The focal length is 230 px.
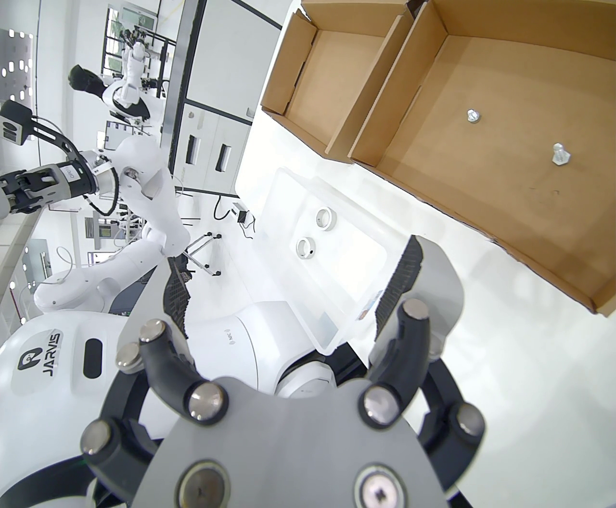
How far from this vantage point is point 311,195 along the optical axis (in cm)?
51.7

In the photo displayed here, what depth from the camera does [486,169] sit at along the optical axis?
0.856 ft

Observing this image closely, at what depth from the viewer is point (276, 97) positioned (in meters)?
0.57

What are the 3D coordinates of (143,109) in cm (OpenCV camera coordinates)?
(-120.7, -110.6, 180.2)

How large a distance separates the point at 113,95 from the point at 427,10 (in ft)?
7.41

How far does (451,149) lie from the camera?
293mm

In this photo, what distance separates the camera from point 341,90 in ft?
1.47

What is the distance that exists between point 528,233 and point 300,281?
14.67 inches

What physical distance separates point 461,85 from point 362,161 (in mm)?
160

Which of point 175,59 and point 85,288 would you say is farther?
point 175,59

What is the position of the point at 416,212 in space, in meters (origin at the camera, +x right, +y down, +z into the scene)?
(0.179, -0.051, 0.332)

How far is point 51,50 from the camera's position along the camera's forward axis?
11.848 feet

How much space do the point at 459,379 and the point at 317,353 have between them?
312mm

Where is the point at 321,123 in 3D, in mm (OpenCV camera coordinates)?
(58, -269, 494)

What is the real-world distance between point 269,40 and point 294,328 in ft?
3.29

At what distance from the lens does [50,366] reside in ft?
0.96

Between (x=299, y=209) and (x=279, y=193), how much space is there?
3.24 inches

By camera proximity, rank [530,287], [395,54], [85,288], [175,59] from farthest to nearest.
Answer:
[175,59], [85,288], [395,54], [530,287]

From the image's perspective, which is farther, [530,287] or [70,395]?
[70,395]

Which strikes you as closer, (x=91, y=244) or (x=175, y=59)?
(x=175, y=59)

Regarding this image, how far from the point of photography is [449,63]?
0.952 ft

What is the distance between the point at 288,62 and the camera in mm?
530

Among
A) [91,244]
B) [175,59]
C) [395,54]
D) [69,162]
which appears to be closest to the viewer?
[395,54]
